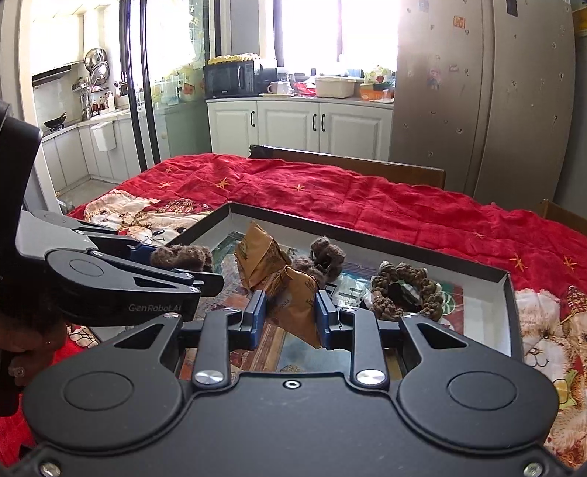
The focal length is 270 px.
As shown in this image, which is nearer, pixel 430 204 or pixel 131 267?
pixel 131 267

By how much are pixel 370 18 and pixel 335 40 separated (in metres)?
0.333

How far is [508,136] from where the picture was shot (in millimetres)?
883

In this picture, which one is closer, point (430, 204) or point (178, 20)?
point (430, 204)

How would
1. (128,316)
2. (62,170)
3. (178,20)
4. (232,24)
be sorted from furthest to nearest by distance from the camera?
(62,170)
(232,24)
(178,20)
(128,316)

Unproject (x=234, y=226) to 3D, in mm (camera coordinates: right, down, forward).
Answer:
(-71, -15, 326)

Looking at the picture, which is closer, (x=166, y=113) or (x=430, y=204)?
(x=430, y=204)

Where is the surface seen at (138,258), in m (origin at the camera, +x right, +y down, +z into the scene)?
(-0.125, 0.017, 0.197)

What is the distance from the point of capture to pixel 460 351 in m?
0.061

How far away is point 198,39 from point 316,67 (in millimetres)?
1009

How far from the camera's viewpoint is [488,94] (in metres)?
0.841

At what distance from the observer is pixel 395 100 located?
1.055 meters

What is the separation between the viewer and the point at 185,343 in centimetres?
8.3

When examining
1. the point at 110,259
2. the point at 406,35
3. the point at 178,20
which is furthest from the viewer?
the point at 178,20

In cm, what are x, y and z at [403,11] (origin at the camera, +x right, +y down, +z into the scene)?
(47.6, -96.4, 79.8)

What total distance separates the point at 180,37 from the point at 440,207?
7.270 ft

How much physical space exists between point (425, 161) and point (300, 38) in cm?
148.2

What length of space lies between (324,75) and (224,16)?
106.6 cm

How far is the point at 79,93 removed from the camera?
2.539 metres

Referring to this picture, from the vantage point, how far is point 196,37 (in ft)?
5.534

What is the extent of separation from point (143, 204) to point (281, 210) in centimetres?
23.6

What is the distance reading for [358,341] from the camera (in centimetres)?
7.5

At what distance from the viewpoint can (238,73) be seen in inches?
64.31
